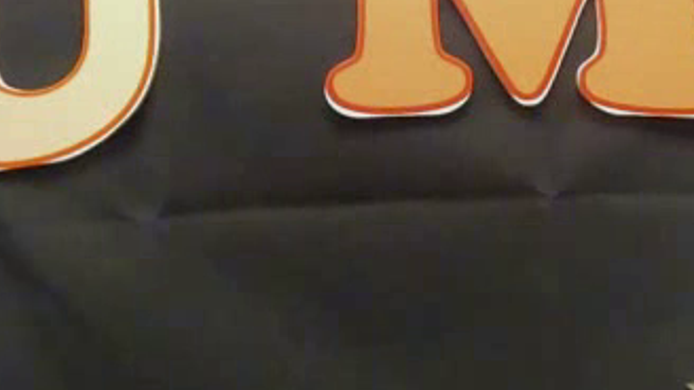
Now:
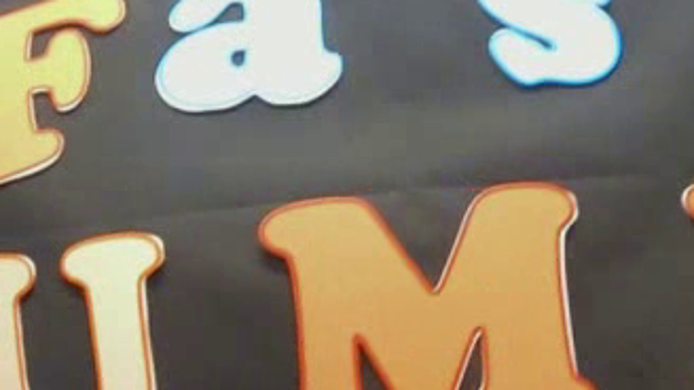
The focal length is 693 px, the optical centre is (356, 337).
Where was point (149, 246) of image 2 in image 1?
out of view
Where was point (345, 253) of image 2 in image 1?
out of view
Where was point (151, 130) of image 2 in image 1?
out of view
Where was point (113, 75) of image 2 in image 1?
out of view
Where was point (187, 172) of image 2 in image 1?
out of view
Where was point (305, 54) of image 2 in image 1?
out of view
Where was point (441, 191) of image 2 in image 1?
out of view
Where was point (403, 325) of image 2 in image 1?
out of view
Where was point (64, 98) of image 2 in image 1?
out of view
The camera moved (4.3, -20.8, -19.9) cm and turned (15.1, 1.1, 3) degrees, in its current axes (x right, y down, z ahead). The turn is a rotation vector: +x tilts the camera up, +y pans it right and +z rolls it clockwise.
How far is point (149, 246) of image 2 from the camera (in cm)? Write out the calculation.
Match in image 1: out of view, so can't triangulate
Depth by eye ≈ 83.5 cm
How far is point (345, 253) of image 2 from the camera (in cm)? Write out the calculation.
Match in image 1: out of view, so can't triangulate
Depth by eye ≈ 83.5 cm
